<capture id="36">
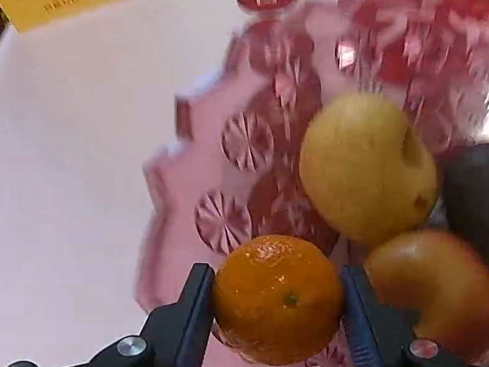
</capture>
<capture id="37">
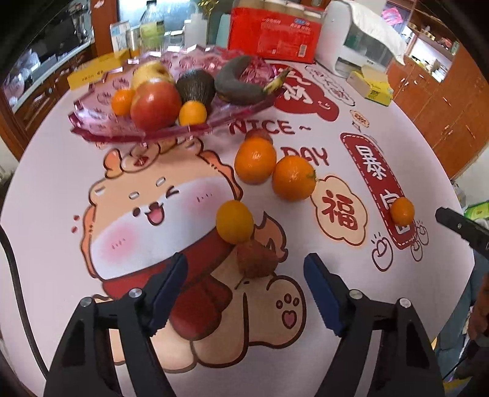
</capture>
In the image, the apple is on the left.
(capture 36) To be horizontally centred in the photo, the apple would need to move left.
